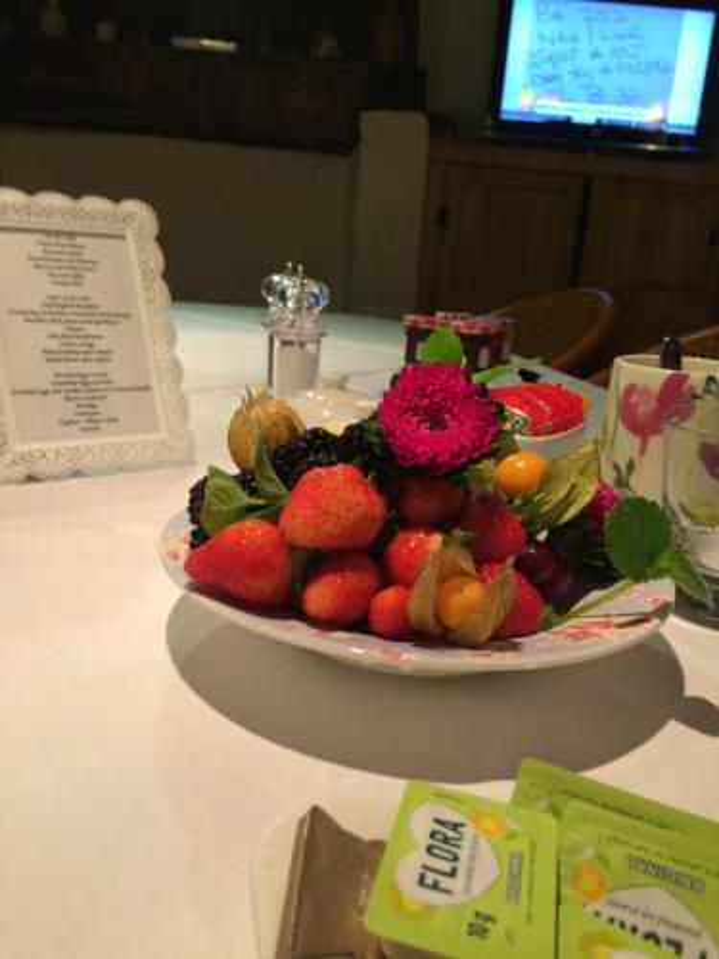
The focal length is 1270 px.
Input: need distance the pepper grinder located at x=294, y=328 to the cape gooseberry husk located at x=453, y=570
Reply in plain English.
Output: That's roughly 502mm.
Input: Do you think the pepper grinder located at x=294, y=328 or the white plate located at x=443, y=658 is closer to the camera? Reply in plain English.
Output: I'd say the white plate.
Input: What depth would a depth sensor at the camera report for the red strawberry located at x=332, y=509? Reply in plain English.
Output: 502mm or so.
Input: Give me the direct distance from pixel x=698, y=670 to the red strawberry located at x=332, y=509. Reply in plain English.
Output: Estimated: 194mm.
